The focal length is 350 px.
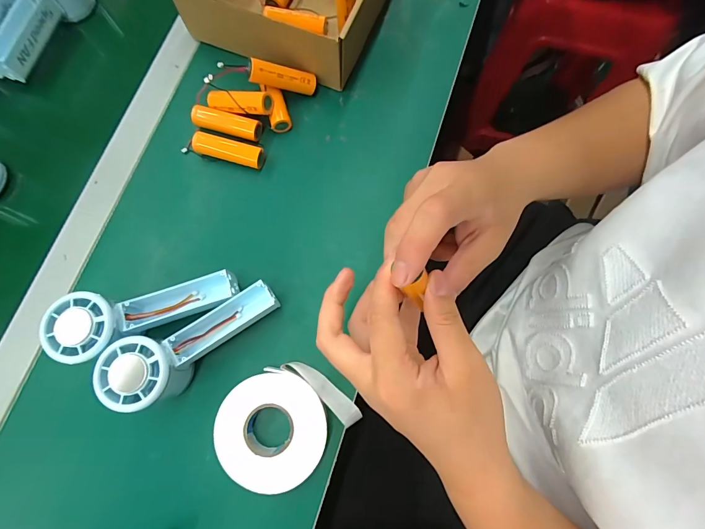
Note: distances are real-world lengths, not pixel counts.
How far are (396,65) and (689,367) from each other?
379 mm

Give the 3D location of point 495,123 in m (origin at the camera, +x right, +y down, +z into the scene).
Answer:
(0.540, -0.530, 1.335)

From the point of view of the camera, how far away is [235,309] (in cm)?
33.2

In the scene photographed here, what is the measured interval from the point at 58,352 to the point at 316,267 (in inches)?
8.82

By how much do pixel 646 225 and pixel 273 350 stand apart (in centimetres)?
33.2

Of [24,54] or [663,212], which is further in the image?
[24,54]

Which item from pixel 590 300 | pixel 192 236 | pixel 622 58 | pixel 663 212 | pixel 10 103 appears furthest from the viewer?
pixel 622 58

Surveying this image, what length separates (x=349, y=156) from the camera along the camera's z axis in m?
0.38

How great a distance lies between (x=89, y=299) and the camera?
0.29 m

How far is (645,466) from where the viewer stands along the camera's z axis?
8.69 inches

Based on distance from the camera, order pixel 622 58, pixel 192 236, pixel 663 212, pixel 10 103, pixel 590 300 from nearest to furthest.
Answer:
pixel 663 212 < pixel 590 300 < pixel 192 236 < pixel 10 103 < pixel 622 58

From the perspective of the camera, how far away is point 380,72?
40.1cm

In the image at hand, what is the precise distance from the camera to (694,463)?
0.642ft

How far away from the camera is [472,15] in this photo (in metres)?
0.43

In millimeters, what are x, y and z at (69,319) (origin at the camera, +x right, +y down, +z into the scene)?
(-231, 45, 290)

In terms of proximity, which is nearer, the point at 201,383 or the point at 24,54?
the point at 201,383

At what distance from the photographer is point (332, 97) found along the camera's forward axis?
0.40 metres

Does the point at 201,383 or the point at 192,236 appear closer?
the point at 201,383

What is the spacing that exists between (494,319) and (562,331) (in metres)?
0.09

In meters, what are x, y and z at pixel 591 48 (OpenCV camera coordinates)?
(0.490, -0.443, 0.728)

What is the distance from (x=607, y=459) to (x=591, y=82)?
1373 millimetres

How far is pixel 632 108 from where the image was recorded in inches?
13.43

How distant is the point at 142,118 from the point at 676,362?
0.52 m
